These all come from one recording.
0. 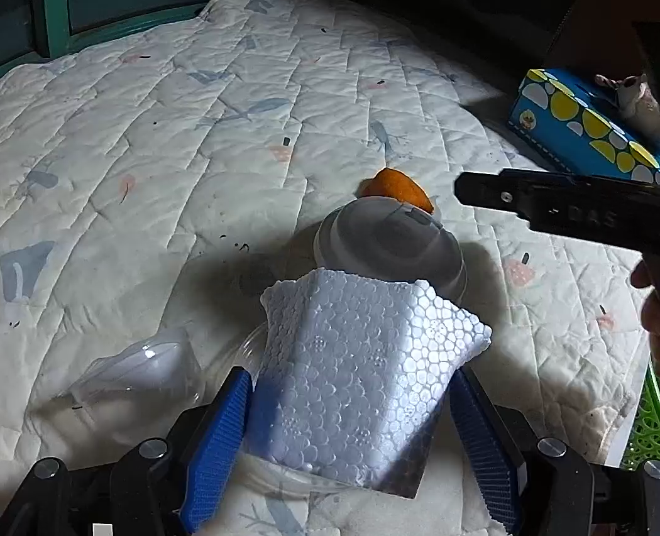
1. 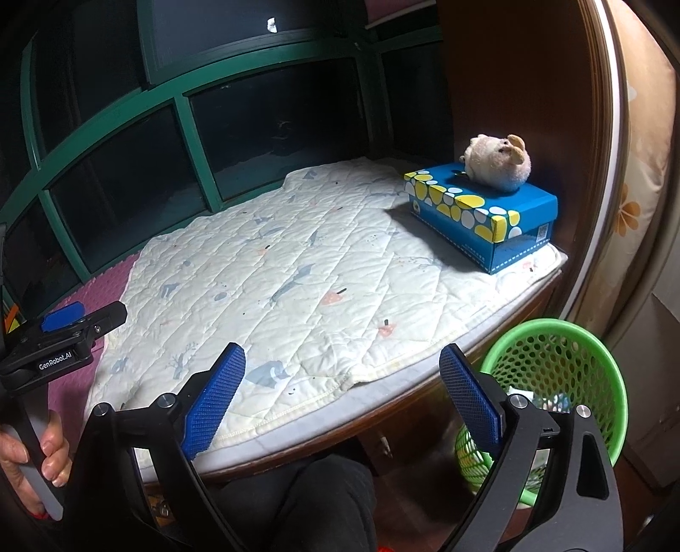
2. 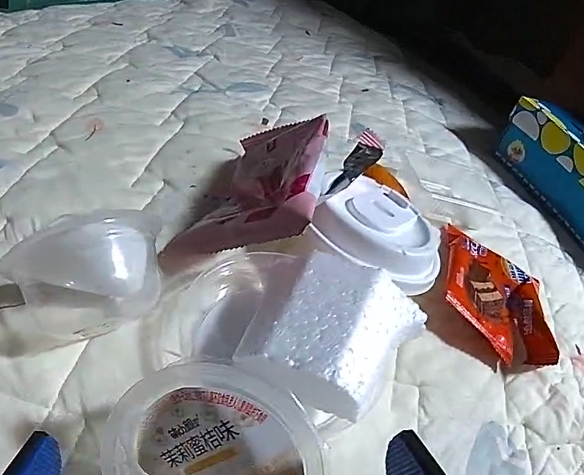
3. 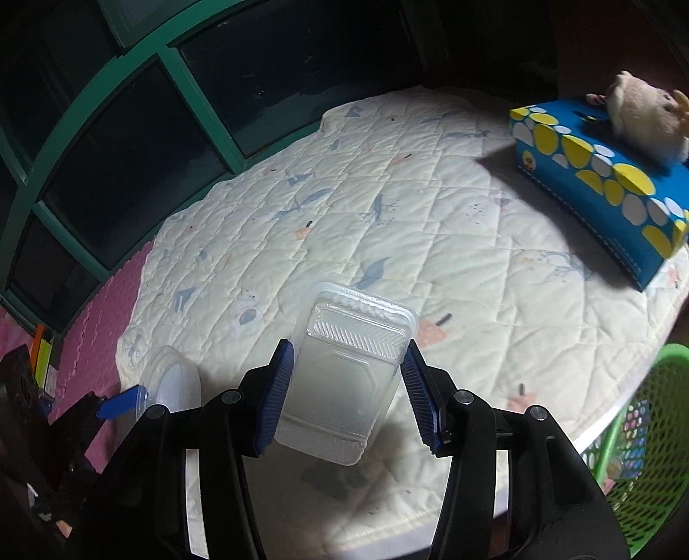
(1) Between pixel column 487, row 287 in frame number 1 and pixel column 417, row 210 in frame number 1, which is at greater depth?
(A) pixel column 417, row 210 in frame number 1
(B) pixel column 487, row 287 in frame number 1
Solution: A
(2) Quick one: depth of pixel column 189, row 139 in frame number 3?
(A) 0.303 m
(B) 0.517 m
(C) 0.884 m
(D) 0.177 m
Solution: B
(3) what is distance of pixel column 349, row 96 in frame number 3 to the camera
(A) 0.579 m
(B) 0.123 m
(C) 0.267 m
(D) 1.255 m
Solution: A
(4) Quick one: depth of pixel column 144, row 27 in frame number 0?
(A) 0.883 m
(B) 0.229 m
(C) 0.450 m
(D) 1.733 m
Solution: C
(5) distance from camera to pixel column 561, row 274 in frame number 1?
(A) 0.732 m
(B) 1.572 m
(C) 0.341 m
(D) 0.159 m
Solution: C
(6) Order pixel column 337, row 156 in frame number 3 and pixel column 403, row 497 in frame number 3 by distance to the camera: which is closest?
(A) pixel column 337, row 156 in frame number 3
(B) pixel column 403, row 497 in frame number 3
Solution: B
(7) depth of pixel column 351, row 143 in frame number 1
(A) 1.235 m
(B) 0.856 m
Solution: B
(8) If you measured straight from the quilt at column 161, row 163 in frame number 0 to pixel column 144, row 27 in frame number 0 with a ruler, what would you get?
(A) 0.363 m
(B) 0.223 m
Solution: A
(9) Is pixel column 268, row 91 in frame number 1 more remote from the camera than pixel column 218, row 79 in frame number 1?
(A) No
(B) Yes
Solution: B
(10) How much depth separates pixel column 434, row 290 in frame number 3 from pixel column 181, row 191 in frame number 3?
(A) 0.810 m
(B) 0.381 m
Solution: B
